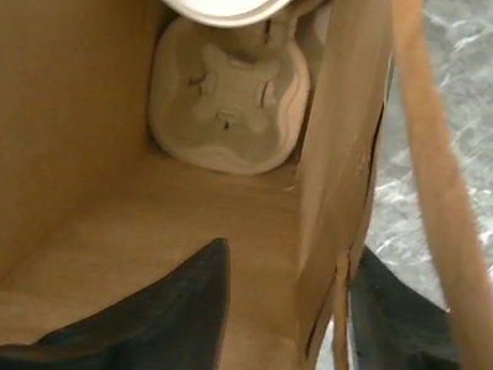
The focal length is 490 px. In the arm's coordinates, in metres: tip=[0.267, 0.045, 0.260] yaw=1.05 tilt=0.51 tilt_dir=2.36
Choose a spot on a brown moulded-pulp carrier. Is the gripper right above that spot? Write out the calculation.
Brown moulded-pulp carrier: pixel (227, 99)
Where the gripper would land: (261, 121)
Error right in the picture: about -0.020 m
Error up in the picture: about 0.013 m
Picture right, in the arm's axes = (cos(yaw), sin(yaw)) = (cos(1.05), sin(1.05)) = (0.498, 0.867)
Picture up, in the arm's axes = (-sin(yaw), cos(yaw)) = (-0.867, 0.498)
Move = error right * picture right + error up * picture up = -0.020 * (0.498, 0.867) + 0.013 * (-0.867, 0.498) = (-0.021, -0.011) m
Target = tip + move = (0.267, 0.045) + (-0.021, -0.011) = (0.246, 0.034) m
Length of the move = sqrt((-0.021)^2 + (-0.011)^2) = 0.024 m
Lined up (within 0.02 m)? 0.024 >= 0.02, so no
